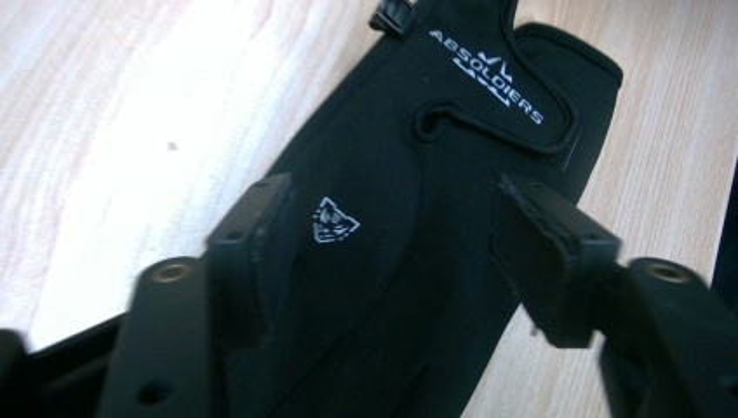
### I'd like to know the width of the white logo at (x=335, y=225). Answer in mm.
11 mm.

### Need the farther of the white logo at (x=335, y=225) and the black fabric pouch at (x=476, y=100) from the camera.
The black fabric pouch.

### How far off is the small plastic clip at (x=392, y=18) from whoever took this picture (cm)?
13.2 cm.

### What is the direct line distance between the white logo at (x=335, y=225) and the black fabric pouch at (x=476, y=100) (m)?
0.069 m.

